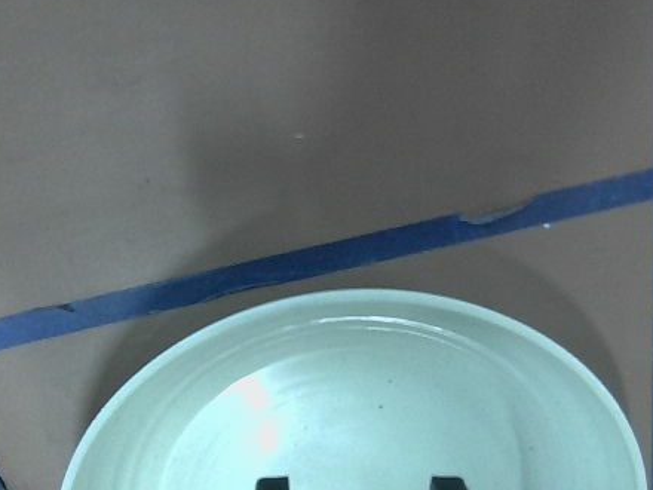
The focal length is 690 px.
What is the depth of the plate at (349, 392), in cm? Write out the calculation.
True size ≈ 17.2 cm
Edges: (78, 445), (635, 441)
Apparent size = √((635 - 78)² + (445 - 441)²) = 557 px
Distance from the camera = focal length × true size / apparent size = 690 × 17.2 / 557 = 21.3 cm
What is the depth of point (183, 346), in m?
0.193
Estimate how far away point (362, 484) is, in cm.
24.4
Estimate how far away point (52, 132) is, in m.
0.191
